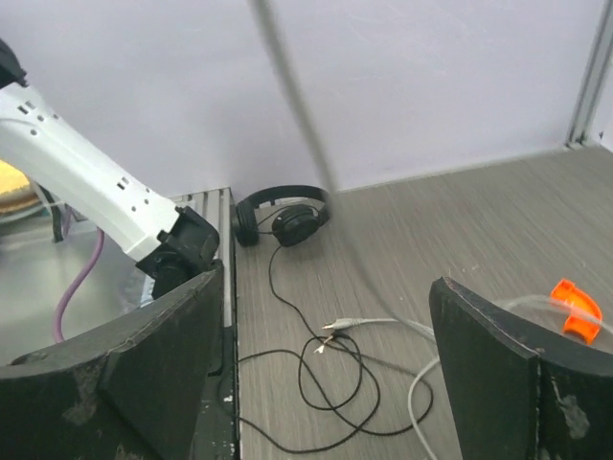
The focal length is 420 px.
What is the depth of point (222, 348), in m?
0.508
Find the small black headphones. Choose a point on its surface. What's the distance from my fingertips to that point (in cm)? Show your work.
Where the fingertips would meet: pixel (323, 285), depth ~ 14.9 cm
Small black headphones: pixel (299, 220), depth ~ 60.5 cm
Forward = object depth - fingertip depth = 60.5 - 14.9 = 45.6 cm
Right of the fingertips ~ -4.5 cm
Down from the fingertips ~ -3.9 cm
Straight-line distance = sqrt(forward**2 + right**2 + down**2) = sqrt(45.6**2 + (-4.5)**2 + (-3.9)**2) = 46.0 cm
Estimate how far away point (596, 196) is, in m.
0.674
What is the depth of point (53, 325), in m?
0.561
